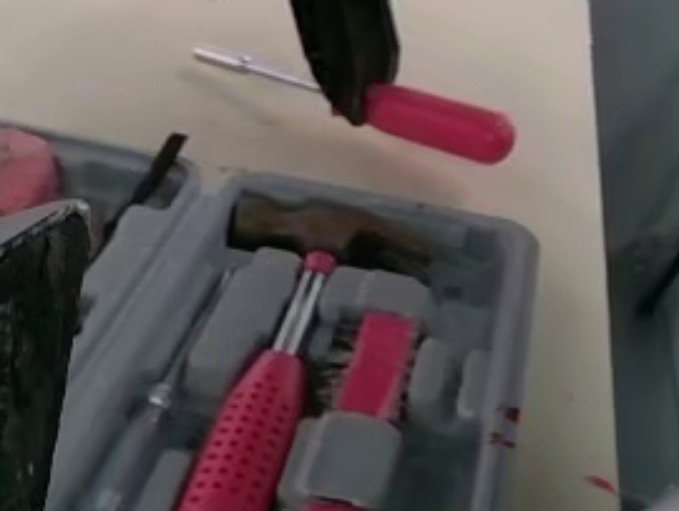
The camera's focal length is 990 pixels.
Is the surface at (x=44, y=190) less than 260 mm out from the lens? Reply YES or NO. NO
Is the surface at (x=116, y=240) less than 730 mm out from the lens? Reply YES or NO. YES
Is the surface at (x=242, y=114) less than 190 mm out from the lens? Reply YES or NO. NO
